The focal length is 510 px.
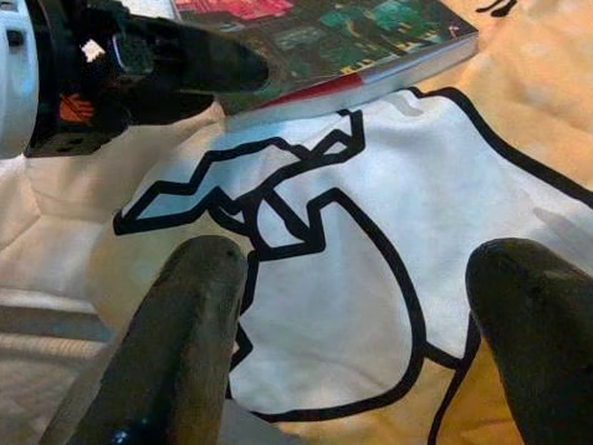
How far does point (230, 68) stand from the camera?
21.4 cm

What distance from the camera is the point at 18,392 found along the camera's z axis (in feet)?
1.05

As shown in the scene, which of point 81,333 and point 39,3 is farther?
point 81,333

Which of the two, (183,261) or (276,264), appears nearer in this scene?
(183,261)

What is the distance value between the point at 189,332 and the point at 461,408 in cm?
19.2

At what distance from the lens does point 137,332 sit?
0.07m

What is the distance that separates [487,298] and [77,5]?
0.506 feet

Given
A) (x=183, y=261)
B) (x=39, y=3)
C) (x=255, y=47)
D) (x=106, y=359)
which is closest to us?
(x=106, y=359)

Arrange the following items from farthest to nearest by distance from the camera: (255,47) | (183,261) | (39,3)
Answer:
1. (255,47)
2. (39,3)
3. (183,261)

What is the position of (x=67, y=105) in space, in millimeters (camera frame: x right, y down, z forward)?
(-74, -38, 166)

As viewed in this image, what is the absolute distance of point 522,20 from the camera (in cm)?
25.5

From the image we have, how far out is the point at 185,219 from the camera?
9.42 inches

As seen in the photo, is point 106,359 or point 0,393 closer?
point 106,359

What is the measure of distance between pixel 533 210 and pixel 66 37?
0.18 m

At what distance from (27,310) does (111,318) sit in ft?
0.18

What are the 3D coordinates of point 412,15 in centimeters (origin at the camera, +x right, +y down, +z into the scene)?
(6.6, -11.8, 28.2)

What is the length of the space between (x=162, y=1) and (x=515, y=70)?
248 mm

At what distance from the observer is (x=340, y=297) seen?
229 mm

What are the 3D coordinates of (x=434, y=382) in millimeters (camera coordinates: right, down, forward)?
(62, 71, 223)

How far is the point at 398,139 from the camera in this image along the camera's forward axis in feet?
0.75

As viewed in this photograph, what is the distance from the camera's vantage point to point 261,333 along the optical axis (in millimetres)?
240

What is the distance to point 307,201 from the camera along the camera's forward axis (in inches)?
9.10

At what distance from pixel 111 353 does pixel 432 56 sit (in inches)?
9.27
